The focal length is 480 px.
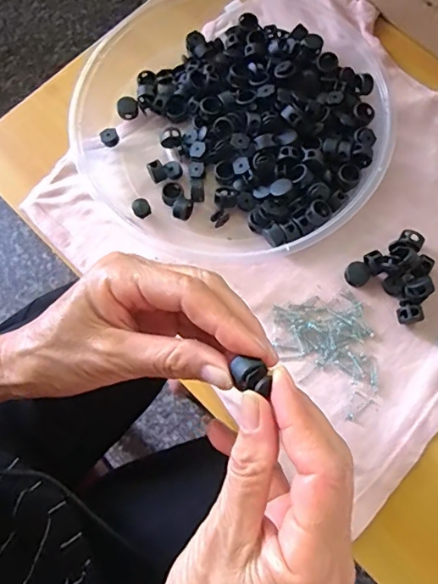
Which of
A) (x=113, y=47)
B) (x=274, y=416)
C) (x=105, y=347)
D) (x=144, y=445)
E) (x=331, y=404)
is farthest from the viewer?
(x=144, y=445)

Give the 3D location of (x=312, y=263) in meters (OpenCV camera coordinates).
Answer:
(0.069, -0.023, 0.354)

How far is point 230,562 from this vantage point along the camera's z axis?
0.21 meters

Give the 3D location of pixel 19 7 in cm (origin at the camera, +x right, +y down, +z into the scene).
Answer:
(-44.1, -63.7, 104.3)

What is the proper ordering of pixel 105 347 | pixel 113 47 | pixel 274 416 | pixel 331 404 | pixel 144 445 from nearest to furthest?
pixel 274 416, pixel 105 347, pixel 331 404, pixel 113 47, pixel 144 445

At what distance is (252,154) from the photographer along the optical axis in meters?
0.36

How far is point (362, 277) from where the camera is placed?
34.4 cm

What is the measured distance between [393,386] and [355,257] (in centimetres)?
9.3

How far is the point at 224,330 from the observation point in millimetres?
226

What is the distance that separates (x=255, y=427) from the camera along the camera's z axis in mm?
217

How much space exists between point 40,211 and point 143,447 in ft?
0.91

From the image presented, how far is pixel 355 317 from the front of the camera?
0.34 metres

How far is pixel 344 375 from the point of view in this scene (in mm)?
334

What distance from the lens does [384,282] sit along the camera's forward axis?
1.121ft

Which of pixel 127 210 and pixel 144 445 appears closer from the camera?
pixel 127 210

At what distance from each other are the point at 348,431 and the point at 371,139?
20.9 cm

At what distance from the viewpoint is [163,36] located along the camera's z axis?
38.4cm

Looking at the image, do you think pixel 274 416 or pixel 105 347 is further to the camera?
pixel 105 347

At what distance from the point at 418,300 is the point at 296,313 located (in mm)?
83

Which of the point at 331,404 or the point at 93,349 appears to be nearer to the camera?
the point at 93,349

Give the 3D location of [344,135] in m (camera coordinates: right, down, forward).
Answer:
(0.095, -0.120, 0.354)

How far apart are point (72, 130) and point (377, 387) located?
0.952 ft

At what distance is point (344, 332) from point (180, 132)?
7.78 inches
